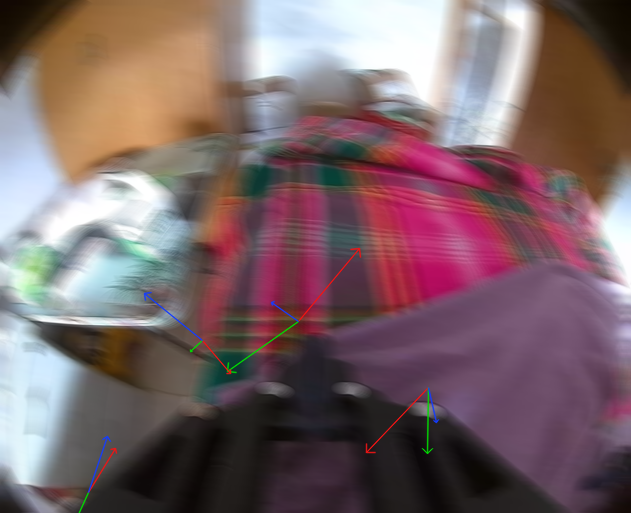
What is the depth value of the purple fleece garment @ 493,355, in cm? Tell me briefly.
Somewhere near 11.3 cm.
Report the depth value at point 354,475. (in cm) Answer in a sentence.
It's roughly 8.1 cm from the lens.
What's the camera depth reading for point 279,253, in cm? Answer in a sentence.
Its depth is about 16.3 cm.
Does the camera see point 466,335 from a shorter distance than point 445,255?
Yes.
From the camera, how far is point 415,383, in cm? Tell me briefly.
About 10.7 cm from the camera.
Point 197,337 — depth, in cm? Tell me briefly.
79.5 cm or so.
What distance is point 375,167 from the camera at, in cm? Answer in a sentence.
It's 24.6 cm away.
